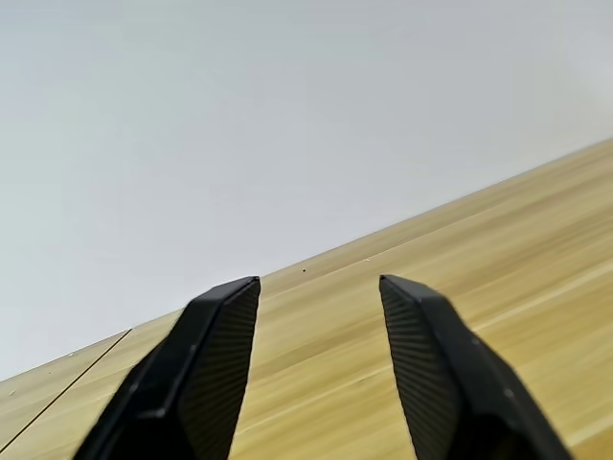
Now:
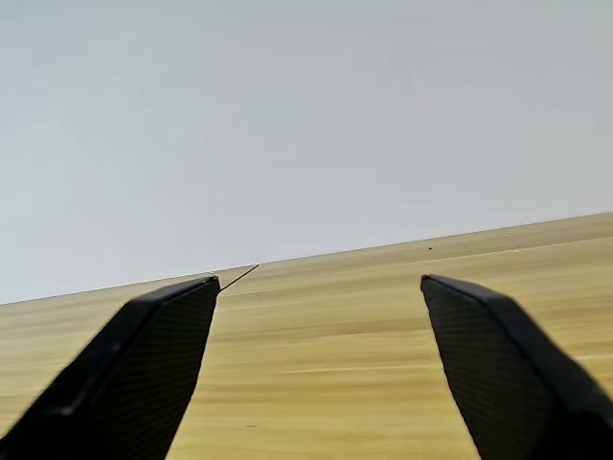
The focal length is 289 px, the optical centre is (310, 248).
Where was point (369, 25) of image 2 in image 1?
[174, 61]
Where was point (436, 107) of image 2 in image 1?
[264, 135]
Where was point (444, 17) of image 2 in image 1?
[248, 51]
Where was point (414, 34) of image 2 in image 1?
[223, 68]
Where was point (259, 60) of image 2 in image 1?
[55, 105]
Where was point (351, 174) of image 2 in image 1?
[200, 210]
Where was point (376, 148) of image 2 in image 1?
[218, 180]
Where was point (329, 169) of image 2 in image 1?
[174, 209]
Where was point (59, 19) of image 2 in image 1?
out of view
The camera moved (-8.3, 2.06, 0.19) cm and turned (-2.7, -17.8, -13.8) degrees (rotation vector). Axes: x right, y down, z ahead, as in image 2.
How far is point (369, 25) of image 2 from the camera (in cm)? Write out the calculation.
Match in image 1: (174, 61)
Lens distortion: small
With the camera's turn undone = (174, 61) rotated by (2.7, 17.8, 13.8) degrees = (316, 39)
Disparity in x = 316 - 369 = -53 px
Pixels from centre = 316 - 310 = 6 px
Depth = (focal length * move right - pixels from centre * move ahead) / disparity = (289 * (-8.3) - 6 * 0.19) / (-53) = (-2398.7 - 1.14) / (-53) = -2399.84 / (-53) = 45.3 cm
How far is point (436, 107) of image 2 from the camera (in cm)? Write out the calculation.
Match in image 1: (264, 135)
Lens distortion: small
With the camera's turn undone = (264, 135) rotated by (2.7, 17.8, 13.8) degrees = (385, 120)
Disparity in x = 385 - 436 = -51 px
Pixels from centre = 385 - 310 = 75 px
Depth = (focal length * move right - pixels from centre * move ahead) / disparity = (289 * (-8.3) - 75 * 0.19) / (-51) = (-2398.7 - 14.25) / (-51) = -2412.95 / (-51) = 47.3 cm
